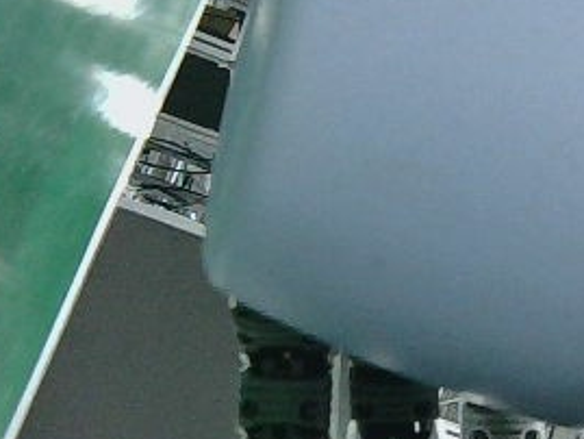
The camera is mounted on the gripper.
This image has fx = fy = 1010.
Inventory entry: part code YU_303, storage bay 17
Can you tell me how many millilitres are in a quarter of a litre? 250 millilitres
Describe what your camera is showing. A large, smooth blue-grey object fills much of the view, in front of a shiny green surface with a pale edge, a dark grey panel, and some equipment with tangled dark wires.
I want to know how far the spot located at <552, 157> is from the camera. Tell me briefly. Estimated at 9.8 centimeters.
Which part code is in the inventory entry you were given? YU_303
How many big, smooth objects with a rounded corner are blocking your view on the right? Just one
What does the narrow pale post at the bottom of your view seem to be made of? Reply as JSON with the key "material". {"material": "metal"}
